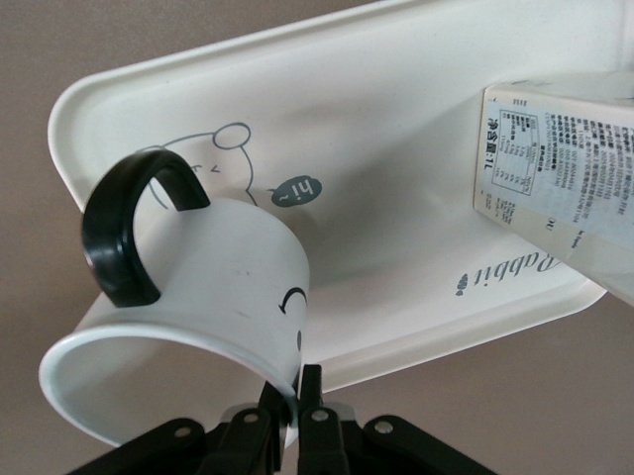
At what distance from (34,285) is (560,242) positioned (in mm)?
272

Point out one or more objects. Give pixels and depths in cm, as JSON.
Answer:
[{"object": "tray", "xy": [396, 148], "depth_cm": 21.1}, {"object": "cup", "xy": [219, 268], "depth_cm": 13.0}, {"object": "black handle", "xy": [124, 228], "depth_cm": 10.2}]

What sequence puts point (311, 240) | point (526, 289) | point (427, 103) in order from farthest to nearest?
point (526, 289) > point (311, 240) > point (427, 103)

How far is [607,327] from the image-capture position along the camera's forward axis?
306 millimetres

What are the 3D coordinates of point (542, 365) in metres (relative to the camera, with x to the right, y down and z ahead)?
(0.182, 0.101, 0.312)

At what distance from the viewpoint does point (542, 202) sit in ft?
0.603

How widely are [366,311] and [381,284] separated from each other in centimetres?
2.2

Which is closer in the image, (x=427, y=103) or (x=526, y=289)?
(x=427, y=103)

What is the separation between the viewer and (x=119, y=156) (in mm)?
187

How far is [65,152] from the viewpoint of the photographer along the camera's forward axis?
17.9 cm

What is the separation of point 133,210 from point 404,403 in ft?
0.874

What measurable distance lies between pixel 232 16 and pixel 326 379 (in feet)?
0.733

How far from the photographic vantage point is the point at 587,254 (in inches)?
6.45

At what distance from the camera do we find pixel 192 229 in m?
0.145

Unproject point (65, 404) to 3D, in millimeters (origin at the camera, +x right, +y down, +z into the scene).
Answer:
(-91, 58, 136)

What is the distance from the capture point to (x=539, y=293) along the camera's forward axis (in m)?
0.277

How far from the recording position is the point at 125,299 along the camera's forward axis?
0.355ft

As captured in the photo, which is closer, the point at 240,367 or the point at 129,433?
the point at 129,433
